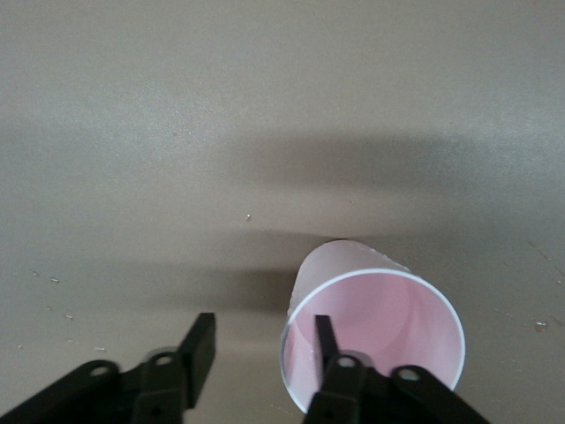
**Question:** what depth is the cup at 380,309 at
Don't guess: give can't see it if it isn't shown.
**Answer:** 22.0 centimeters.

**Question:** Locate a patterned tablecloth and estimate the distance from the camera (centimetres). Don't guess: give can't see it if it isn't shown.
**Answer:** can't see it

**Question:** Along the viewing direction, how far away is the spot at 362,206?
**Answer:** 21.0 centimeters.

